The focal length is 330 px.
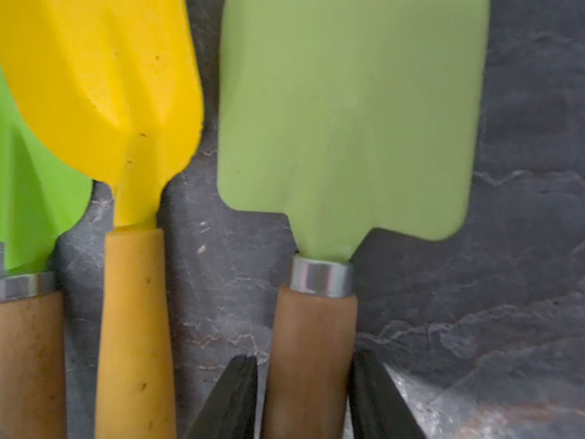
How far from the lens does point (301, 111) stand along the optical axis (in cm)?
9.1

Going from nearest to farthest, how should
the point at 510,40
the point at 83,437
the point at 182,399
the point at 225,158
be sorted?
the point at 510,40 < the point at 225,158 < the point at 182,399 < the point at 83,437

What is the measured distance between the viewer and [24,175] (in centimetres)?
13.1

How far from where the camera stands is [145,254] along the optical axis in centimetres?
11.0

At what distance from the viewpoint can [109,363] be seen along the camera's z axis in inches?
4.26

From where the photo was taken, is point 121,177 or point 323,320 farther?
point 121,177

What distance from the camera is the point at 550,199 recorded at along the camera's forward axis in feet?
0.275

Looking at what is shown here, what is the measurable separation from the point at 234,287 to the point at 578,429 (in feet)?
0.352

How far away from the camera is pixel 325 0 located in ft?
0.269

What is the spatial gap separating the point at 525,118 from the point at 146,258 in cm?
11.7

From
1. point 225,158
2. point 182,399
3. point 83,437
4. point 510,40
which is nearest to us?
point 510,40

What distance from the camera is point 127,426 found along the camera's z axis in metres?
0.107

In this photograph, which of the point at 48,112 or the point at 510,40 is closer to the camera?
the point at 510,40

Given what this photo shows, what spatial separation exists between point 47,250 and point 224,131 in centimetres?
9.0

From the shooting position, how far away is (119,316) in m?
0.108

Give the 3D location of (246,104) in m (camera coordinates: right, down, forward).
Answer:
(-0.014, -0.032, 0.097)

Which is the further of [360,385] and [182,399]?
[182,399]

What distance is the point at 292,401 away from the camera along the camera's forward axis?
85 mm

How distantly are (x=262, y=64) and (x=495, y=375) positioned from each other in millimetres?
107

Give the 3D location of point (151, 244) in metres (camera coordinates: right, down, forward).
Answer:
(-0.046, 0.007, 0.111)

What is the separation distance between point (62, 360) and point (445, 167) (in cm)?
15.3

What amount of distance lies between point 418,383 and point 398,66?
8.7cm

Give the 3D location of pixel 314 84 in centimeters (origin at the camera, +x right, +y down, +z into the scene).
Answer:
(0.6, -3.5, 8.8)
